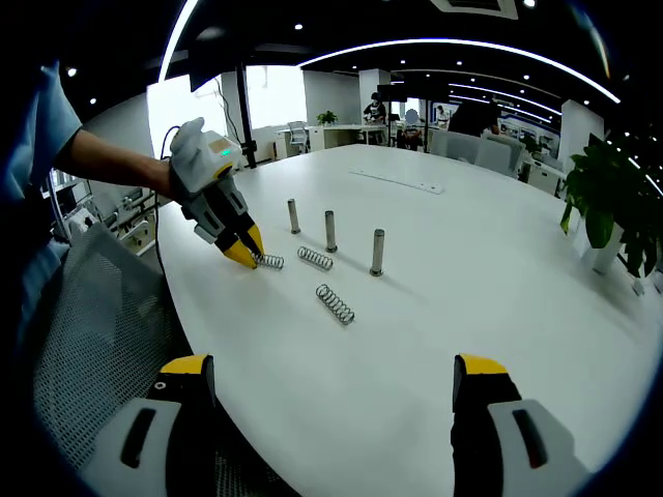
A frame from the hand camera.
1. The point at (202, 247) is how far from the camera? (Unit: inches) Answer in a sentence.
Looking through the camera, the point at (202, 247) is about 13.4 inches away.
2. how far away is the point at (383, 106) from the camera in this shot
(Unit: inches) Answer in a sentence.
The point at (383, 106) has a depth from the camera of 133.3 inches.
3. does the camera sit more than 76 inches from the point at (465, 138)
no
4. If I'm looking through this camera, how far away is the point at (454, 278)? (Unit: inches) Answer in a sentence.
The z-distance from the camera to the point at (454, 278) is 9.8 inches.
